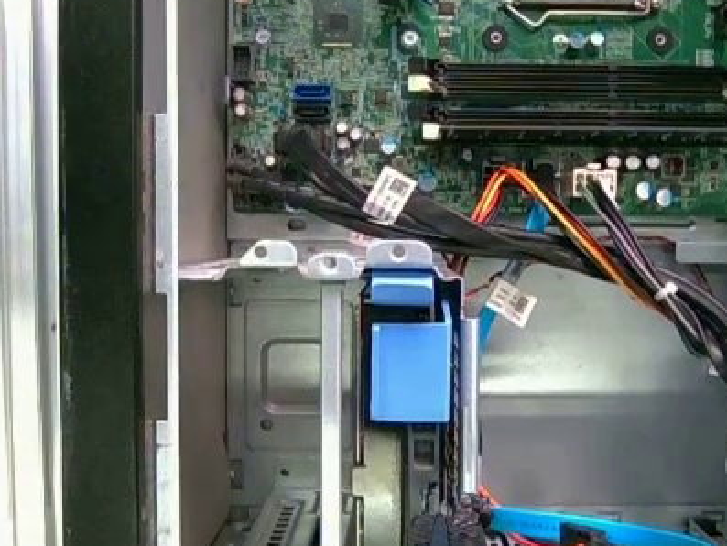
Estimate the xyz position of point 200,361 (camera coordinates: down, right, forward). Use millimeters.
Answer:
(36, -67, 303)

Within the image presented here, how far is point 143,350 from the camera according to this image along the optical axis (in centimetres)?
18.2

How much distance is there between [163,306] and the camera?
0.184 meters

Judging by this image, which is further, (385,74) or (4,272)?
(4,272)

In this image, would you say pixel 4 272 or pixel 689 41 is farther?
pixel 4 272

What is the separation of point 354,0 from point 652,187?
0.160m

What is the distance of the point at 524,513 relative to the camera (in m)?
0.231

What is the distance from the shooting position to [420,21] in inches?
12.84

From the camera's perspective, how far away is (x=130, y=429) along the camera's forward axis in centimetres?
18.0

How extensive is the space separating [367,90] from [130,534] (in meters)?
0.216

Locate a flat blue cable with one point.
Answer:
(553, 524)

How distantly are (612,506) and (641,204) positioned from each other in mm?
149

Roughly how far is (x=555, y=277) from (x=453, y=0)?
13.8cm

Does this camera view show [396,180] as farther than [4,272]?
No

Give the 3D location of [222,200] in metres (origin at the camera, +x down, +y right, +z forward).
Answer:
(-0.033, -0.063, 0.329)

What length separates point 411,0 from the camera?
12.78 inches

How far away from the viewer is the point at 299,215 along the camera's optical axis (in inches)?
13.49

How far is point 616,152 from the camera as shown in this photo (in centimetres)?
32.1
